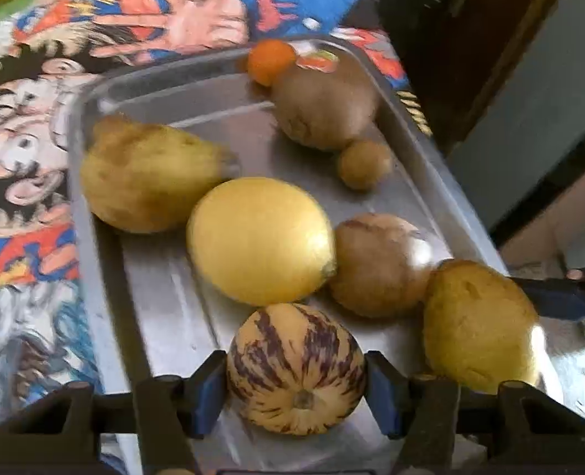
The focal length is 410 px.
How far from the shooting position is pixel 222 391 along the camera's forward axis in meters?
0.123

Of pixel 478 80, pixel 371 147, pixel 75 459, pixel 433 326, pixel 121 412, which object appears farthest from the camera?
pixel 478 80

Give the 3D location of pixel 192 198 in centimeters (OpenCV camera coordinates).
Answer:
(-4.2, -1.7, 17.1)

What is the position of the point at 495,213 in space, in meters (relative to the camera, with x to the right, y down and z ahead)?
(0.432, -0.056, 0.803)

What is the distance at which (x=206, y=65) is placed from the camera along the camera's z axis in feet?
0.814

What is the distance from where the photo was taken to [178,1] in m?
0.278

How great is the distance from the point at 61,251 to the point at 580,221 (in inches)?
38.39

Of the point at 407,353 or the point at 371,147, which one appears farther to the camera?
the point at 371,147

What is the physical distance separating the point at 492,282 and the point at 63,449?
15.6cm

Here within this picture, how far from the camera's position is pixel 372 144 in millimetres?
210

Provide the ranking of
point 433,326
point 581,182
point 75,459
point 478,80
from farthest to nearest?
point 478,80 → point 581,182 → point 433,326 → point 75,459

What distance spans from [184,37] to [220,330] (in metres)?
0.216

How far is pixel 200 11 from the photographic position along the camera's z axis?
0.278 m

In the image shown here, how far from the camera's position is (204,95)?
24.4 cm

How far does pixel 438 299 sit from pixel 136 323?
5.13 inches

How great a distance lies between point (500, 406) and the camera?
0.075 metres

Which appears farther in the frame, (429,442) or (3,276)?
(3,276)

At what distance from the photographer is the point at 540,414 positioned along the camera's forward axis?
0.230 ft

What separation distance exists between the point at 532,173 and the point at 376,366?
722mm

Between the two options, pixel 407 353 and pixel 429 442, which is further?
pixel 407 353

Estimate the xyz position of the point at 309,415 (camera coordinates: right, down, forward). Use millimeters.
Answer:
(5, 57, 123)

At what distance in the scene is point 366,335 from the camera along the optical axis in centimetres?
18.6

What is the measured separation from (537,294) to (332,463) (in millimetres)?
116
